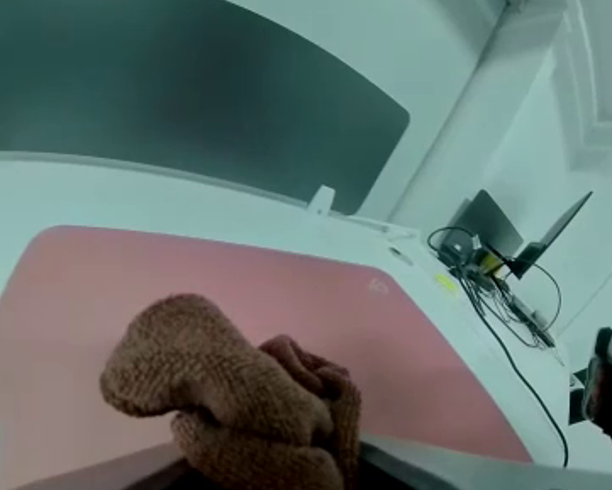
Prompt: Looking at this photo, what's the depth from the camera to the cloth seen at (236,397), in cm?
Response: about 5.5 centimetres

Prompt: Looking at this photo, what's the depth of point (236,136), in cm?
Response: about 37.3 centimetres

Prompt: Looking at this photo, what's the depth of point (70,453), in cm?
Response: about 5.7 centimetres

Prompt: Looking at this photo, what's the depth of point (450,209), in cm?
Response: about 84.7 centimetres

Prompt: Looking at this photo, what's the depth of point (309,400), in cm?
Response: about 6.4 centimetres

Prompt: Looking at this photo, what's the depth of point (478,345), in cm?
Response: about 36.2 centimetres

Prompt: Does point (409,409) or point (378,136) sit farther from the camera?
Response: point (378,136)

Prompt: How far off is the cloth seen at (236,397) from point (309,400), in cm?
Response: about 2.2 centimetres

